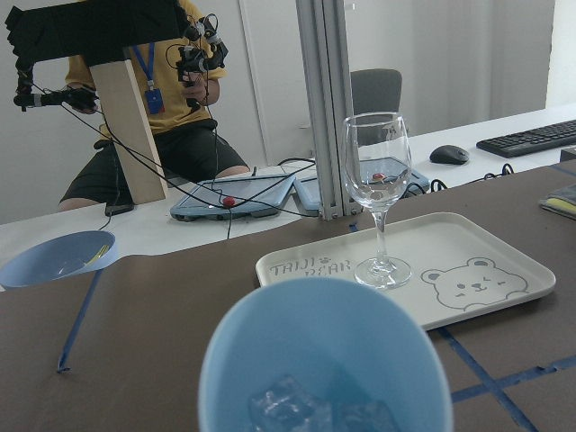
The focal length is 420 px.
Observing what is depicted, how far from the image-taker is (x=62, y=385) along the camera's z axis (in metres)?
0.43

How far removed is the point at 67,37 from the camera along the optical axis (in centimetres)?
104.9

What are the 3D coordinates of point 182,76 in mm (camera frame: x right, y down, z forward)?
(-336, -448, 1325)

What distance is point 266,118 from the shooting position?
8.295ft

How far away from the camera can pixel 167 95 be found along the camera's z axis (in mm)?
1585

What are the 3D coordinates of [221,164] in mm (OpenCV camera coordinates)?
(-225, -183, 1411)

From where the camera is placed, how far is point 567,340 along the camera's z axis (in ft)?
1.25

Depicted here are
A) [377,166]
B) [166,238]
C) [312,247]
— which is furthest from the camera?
[166,238]

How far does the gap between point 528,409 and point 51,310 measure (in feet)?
1.86

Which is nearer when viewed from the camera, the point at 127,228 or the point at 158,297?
the point at 158,297

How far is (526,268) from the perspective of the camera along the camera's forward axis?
48.3 centimetres

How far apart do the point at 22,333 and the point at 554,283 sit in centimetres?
63.3

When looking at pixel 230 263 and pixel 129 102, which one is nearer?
pixel 230 263

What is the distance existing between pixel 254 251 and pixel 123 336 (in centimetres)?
21.8

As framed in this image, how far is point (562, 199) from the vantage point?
60.8cm

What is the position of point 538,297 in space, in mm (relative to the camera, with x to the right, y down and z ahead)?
(261, 82, 435)

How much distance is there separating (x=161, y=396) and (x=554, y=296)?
1.350 ft

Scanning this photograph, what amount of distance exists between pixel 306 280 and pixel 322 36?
44.8 centimetres

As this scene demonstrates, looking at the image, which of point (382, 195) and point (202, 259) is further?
point (202, 259)

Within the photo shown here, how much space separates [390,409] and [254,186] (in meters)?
0.94

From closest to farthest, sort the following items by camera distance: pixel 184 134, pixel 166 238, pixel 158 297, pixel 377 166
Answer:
pixel 377 166 < pixel 158 297 < pixel 166 238 < pixel 184 134

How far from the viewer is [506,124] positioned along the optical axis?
1.40m

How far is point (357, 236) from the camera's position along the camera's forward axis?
0.61 m
